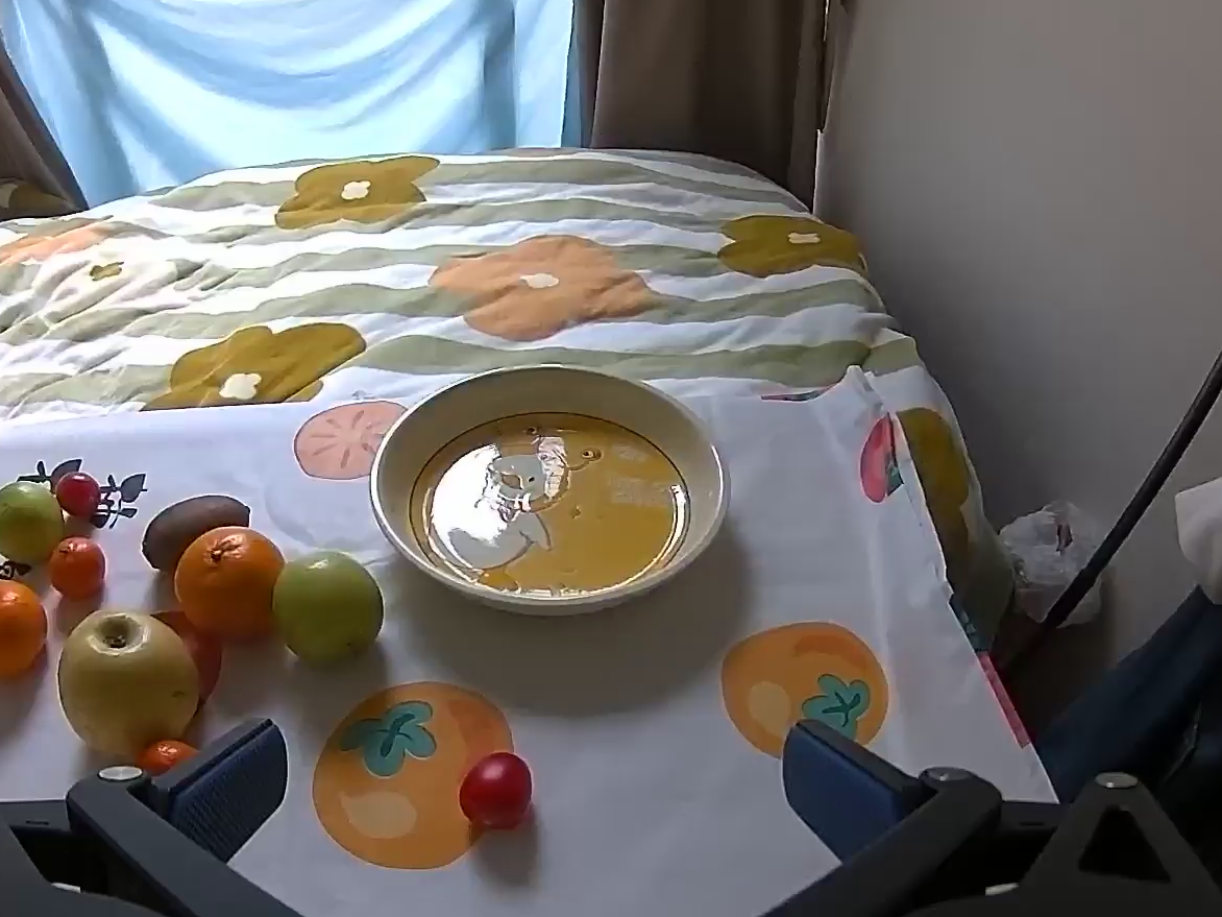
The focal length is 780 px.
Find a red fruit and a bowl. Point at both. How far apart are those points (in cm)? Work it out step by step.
Red fruit: pixel (497, 788), depth: about 31.6 cm
Bowl: pixel (550, 491), depth: about 46.0 cm
Offset in the image plane: about 13.6 cm
Depth offset = 46.0 - 31.6 = 14.4 cm
Distance = sqrt(offset in the image plane^2 + depth offset^2) = sqrt(13.6^2 + 14.4^2) = 19.8 cm
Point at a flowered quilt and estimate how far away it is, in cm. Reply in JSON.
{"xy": [237, 289], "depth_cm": 104.9}
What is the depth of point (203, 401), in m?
0.865
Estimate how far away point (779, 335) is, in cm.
89.4
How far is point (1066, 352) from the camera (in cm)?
78.1
